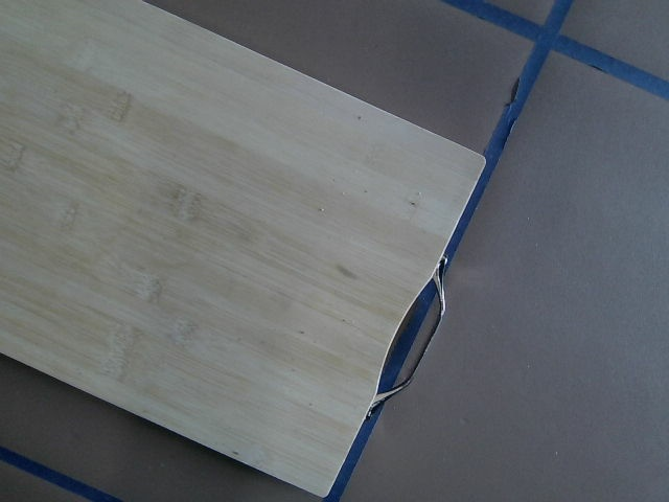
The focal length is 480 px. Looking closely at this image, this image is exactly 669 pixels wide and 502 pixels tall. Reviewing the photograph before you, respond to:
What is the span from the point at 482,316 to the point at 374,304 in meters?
0.072

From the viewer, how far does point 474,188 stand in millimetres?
298

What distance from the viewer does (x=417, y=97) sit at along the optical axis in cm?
30.5

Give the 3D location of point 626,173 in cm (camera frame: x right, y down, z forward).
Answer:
(18.4, -4.8, 30.5)

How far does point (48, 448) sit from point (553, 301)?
353mm

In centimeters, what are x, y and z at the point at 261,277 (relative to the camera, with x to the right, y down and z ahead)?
(-4.7, 1.8, 30.4)

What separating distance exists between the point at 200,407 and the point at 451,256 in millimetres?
189

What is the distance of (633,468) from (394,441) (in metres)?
0.161

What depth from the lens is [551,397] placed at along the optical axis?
31.8 centimetres

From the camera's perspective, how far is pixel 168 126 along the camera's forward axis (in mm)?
300

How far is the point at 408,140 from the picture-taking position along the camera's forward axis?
29.8cm

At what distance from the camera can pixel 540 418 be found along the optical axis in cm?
32.0

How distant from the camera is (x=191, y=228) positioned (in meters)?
0.303

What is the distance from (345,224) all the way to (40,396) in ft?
0.778

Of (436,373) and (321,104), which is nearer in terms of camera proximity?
(321,104)

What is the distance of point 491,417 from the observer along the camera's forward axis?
1.051ft

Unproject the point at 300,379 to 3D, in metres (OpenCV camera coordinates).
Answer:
(-0.022, 0.083, 0.308)

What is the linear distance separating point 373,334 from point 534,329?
0.106m

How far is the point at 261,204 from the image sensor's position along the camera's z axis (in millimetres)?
301
